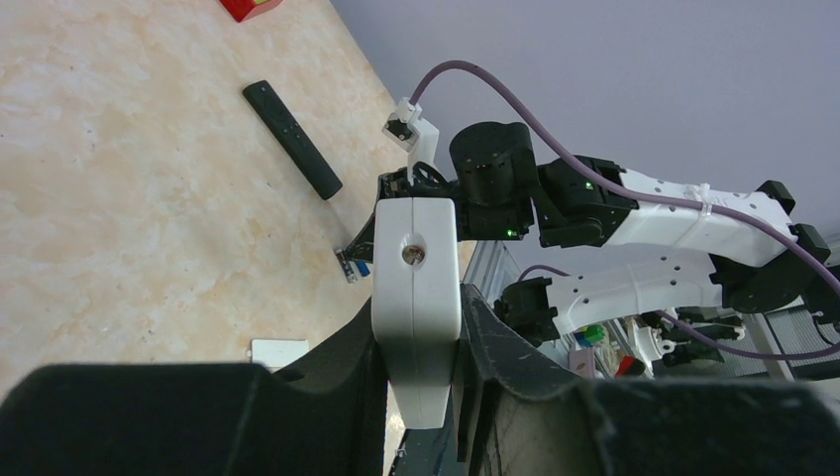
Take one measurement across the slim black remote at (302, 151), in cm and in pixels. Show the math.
Physical size ≈ 14.8 cm
Edge pixels: (252, 84), (334, 193)
Size in pixels = √((334 - 252)² + (193 - 84)²) = 136 px
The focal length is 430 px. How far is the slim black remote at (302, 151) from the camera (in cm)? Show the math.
Distance = focal length × physical size / size in pixels = 430 × 14.8 / 136 = 46.8 cm
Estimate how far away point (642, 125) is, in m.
0.714
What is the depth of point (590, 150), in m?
0.759
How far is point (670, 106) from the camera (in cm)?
68.7
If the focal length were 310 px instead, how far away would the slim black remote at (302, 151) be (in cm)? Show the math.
Distance = focal length × physical size / size in pixels = 310 × 14.8 / 136 = 33.7 cm
